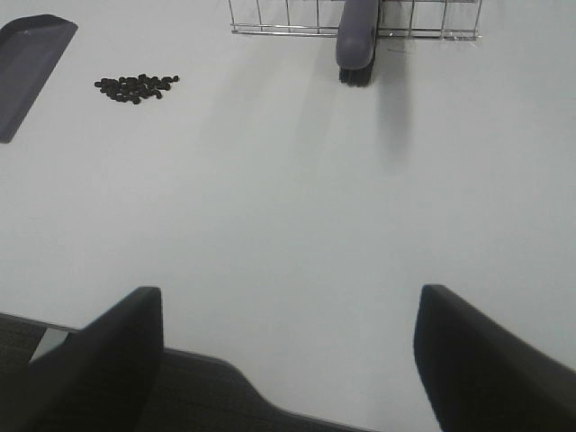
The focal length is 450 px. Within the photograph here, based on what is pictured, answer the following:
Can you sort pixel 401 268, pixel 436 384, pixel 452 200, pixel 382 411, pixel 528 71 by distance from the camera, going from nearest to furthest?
pixel 436 384
pixel 382 411
pixel 401 268
pixel 452 200
pixel 528 71

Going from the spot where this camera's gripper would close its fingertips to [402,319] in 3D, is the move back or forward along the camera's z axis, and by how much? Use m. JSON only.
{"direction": "forward", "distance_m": 0.215}

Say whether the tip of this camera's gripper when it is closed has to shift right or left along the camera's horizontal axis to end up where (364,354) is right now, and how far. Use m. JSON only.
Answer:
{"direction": "right", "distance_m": 0.054}

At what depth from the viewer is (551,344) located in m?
0.316

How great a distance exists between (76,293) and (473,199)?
0.344m

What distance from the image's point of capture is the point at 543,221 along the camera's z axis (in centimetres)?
37.2

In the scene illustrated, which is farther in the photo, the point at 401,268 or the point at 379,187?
the point at 379,187

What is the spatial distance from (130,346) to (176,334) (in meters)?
0.265

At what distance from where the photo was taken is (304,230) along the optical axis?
15.30 inches

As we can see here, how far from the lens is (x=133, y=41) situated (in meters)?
0.571

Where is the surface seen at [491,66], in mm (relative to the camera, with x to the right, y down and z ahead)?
(218, -144, 487)

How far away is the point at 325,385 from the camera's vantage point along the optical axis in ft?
1.032

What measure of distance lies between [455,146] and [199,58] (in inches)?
12.26

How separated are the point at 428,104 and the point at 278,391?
12.30 inches

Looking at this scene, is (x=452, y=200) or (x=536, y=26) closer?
(x=452, y=200)

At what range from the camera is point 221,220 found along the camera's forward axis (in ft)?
1.322

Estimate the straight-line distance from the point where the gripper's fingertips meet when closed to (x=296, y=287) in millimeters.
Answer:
242

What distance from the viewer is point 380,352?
1.063 feet

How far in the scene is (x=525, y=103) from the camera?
450mm

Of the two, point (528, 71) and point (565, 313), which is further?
point (528, 71)

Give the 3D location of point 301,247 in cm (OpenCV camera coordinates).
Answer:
(1.2, 4.0, 37.9)

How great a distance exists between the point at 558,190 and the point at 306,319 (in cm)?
24.2

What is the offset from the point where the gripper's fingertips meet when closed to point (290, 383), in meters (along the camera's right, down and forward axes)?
(0.001, 0.098, 0.197)

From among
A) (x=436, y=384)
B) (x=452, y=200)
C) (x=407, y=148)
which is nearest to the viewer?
(x=436, y=384)

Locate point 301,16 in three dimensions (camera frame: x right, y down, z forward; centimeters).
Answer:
(1.7, -23.3, 57.4)

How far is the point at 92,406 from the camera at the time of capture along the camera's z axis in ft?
0.261

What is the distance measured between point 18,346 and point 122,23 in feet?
1.381
